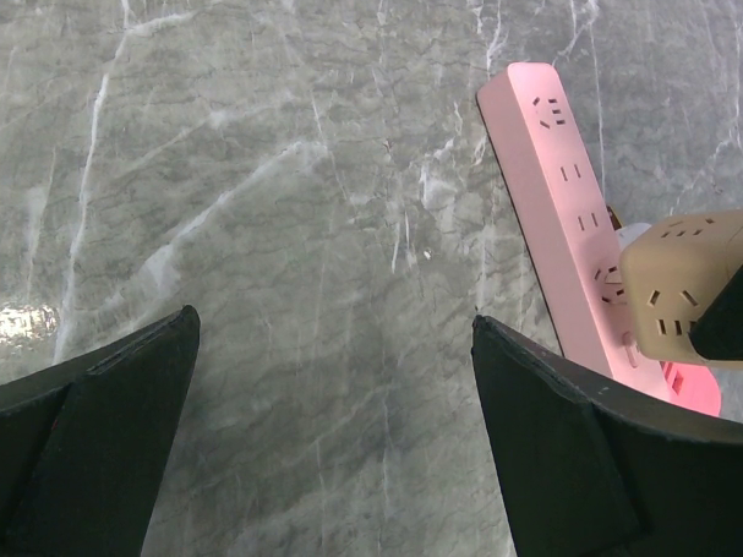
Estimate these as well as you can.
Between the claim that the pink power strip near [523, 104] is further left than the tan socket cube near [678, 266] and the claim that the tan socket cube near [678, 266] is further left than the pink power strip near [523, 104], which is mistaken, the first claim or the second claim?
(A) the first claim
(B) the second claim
B
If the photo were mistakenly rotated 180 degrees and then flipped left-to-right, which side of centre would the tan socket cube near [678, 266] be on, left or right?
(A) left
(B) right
B
